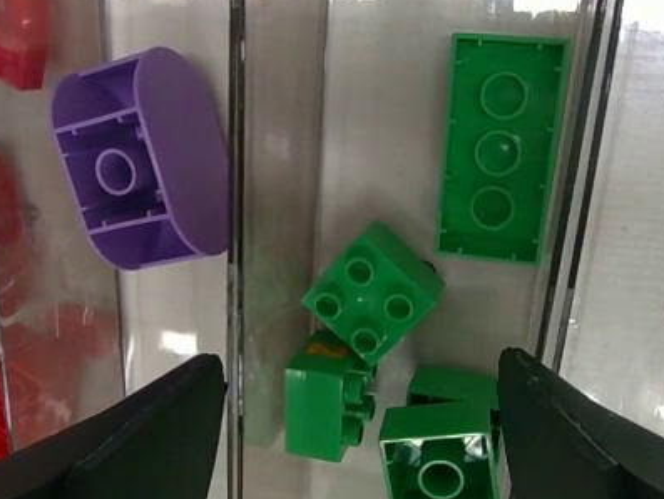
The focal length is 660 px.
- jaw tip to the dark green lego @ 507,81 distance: 9 cm
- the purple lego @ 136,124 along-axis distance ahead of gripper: 7 cm
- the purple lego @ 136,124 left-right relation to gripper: Left
